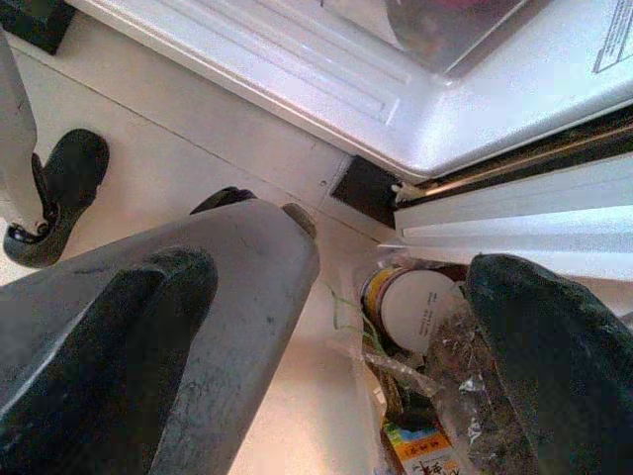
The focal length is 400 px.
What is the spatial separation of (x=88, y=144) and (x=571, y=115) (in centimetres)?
56.2

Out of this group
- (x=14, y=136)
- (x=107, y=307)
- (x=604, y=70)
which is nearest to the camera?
(x=107, y=307)

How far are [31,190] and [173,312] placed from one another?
417 millimetres

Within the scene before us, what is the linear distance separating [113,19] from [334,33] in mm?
276

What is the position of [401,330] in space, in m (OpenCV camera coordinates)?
(0.081, 0.094, 0.387)

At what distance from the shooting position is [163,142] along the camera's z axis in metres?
0.573

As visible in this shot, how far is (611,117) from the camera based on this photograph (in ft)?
0.698

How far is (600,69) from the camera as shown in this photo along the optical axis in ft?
0.722

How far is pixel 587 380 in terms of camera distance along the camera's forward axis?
2.49 inches

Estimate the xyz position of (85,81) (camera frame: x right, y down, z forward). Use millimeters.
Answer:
(-325, -212, 560)

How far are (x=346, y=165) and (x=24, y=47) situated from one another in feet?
1.553

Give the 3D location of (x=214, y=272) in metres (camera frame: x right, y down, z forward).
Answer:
(-0.027, 0.010, 0.104)

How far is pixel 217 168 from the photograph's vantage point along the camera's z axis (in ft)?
1.892

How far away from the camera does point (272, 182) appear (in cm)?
57.2

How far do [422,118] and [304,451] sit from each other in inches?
20.30

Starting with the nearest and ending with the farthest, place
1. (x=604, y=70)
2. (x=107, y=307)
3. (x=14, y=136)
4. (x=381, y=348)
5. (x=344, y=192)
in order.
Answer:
(x=107, y=307), (x=604, y=70), (x=14, y=136), (x=381, y=348), (x=344, y=192)

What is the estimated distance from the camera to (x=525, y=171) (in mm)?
263

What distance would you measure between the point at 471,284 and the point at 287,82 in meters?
0.401

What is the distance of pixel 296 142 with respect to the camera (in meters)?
0.549

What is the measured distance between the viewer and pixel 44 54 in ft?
1.817

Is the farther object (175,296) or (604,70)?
(604,70)

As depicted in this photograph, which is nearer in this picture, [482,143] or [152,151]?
[482,143]

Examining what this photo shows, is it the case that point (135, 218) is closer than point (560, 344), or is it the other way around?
point (560, 344)
